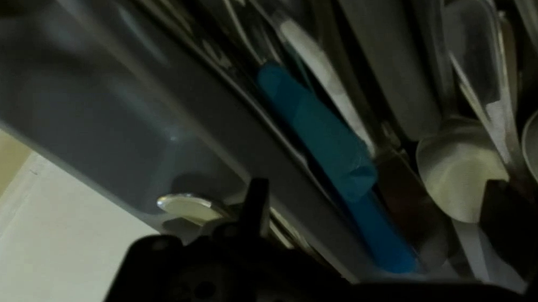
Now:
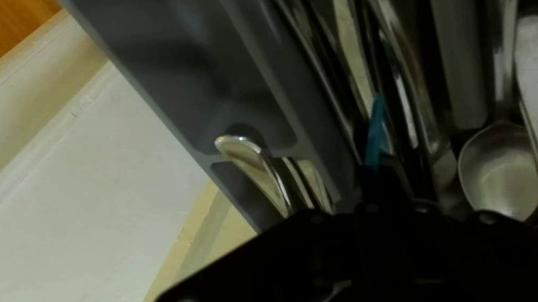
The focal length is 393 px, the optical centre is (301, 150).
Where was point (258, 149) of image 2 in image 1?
[208, 203]
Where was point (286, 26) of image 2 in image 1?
[205, 69]
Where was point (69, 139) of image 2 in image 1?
[34, 199]
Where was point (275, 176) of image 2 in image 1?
hidden
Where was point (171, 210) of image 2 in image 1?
hidden
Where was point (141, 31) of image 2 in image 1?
[49, 100]
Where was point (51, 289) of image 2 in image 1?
out of view
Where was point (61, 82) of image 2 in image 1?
[13, 141]
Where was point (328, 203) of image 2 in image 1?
[300, 234]
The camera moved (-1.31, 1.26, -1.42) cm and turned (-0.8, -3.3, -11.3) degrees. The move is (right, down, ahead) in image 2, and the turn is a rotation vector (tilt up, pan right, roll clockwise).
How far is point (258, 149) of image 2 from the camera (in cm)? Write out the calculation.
In image 1: (208, 203)
Lens distortion: small
Without the rotation = (208, 203) rotated by (0.8, 3.3, 11.3) degrees = (224, 180)
Disparity in x = 224 - 258 = -34 px
Pixels from centre = 224 - 301 = -77 px
Depth = (focal length * move right - pixels from centre * move ahead) / disparity = (393 * (-1.31) - (-77) * (-1.42)) / (-34) = (-514.83 - 109.34) / (-34) = -624.17 / (-34) = 18.4 cm
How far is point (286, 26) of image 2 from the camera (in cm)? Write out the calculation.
In image 1: (205, 69)
Lens distortion: small
Without the rotation = (205, 69) rotated by (0.8, 3.3, 11.3) degrees = (246, 49)
Disparity in x = 246 - 286 = -40 px
Pixels from centre = 246 - 301 = -55 px
Depth = (focal length * move right - pixels from centre * move ahead) / disparity = (393 * (-1.31) - (-55) * (-1.42)) / (-40) = (-514.83 - 78.1) / (-40) = -592.93 / (-40) = 14.8 cm
